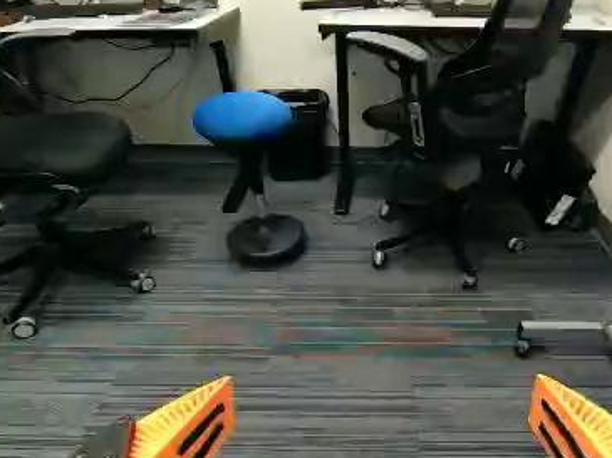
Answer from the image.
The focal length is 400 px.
What is the depth value of the blue stool? In metres, please. Return JSON. Answer: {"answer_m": 1.37}
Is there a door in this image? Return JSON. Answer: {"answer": false}
Let me know the depth of the black office chair seen at <466, 94>. In metres, please. Return JSON. Answer: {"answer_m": 1.19}
